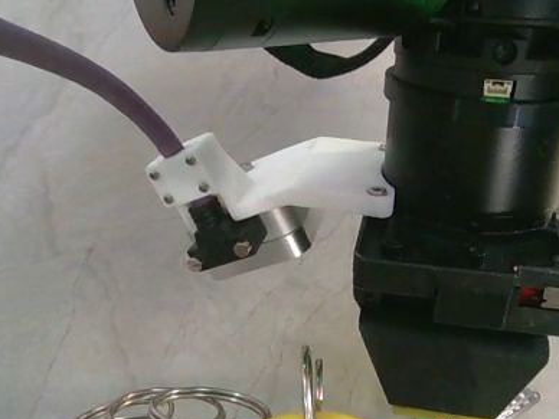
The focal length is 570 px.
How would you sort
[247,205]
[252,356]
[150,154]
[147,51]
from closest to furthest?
1. [247,205]
2. [252,356]
3. [150,154]
4. [147,51]

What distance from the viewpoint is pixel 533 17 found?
0.125m

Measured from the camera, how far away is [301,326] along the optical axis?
0.262 meters

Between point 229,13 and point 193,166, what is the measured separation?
7.9 cm

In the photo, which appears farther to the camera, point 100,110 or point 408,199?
point 100,110

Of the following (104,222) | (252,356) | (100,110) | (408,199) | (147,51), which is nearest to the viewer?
(408,199)

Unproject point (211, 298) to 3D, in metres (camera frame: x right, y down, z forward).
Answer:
(-0.033, 0.043, 0.273)

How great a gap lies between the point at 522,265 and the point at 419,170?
1.46 inches

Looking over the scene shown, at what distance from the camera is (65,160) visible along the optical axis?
1.104 ft

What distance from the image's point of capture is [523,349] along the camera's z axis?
16.3cm

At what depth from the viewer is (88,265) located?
0.943ft

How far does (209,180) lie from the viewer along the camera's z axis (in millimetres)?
180

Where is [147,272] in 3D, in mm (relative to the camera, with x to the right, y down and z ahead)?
(-65, 32, 284)

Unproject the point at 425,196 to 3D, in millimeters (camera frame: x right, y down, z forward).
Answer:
(41, -4, 157)

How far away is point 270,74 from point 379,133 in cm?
9.0

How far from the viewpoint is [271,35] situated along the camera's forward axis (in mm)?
113

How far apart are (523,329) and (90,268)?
0.696ft

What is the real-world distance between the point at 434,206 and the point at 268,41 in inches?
2.75

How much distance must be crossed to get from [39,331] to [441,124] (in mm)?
208

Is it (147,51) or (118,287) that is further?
(147,51)

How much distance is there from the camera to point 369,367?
0.812 feet

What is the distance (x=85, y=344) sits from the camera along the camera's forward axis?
259 mm

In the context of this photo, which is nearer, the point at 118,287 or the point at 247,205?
the point at 247,205
